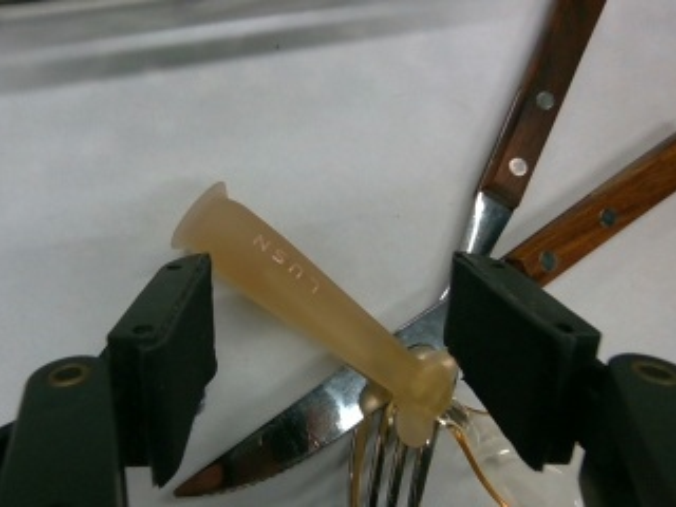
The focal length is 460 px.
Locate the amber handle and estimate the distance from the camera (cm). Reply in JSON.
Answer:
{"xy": [311, 303], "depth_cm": 10.0}

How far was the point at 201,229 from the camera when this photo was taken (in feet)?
0.325

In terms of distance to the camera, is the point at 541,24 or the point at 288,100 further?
the point at 541,24

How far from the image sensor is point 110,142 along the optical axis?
120mm

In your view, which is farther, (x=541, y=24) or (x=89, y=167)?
(x=541, y=24)

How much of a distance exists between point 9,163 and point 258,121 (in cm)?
6.8

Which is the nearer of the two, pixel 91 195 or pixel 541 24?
pixel 91 195

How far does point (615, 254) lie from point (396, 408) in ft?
0.321

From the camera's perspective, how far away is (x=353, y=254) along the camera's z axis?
0.134 m

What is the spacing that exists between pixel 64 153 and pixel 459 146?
0.118 meters

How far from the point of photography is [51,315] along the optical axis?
107 mm

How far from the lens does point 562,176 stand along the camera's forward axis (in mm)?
161

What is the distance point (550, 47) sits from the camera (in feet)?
0.521

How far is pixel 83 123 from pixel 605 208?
15.6cm

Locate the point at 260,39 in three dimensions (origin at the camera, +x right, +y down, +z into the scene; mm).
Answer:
(-24, -66, 140)

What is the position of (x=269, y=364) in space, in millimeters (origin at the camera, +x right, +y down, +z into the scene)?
(-18, 29, 120)

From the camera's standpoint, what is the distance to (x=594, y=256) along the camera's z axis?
15.7 centimetres

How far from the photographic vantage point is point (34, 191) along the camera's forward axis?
0.366 feet
